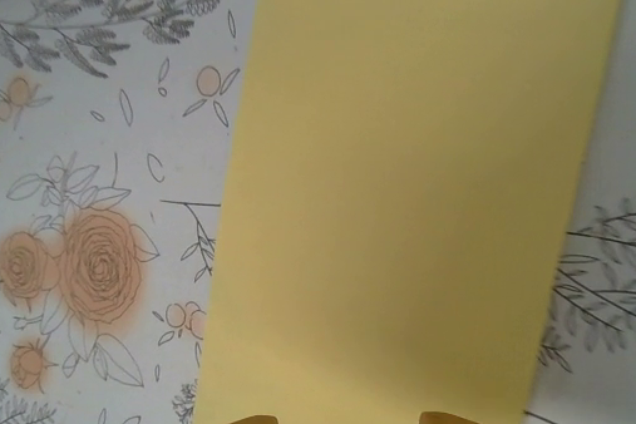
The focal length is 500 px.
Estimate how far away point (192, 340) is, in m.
0.16
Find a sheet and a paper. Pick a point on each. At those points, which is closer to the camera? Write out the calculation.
Sheet: pixel (92, 73), depth: about 17.4 cm
Paper: pixel (415, 119), depth: about 13.1 cm
Comparison: 13.1 < 17.4
Closer: paper
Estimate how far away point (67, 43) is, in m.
0.18
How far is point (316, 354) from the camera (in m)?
0.14
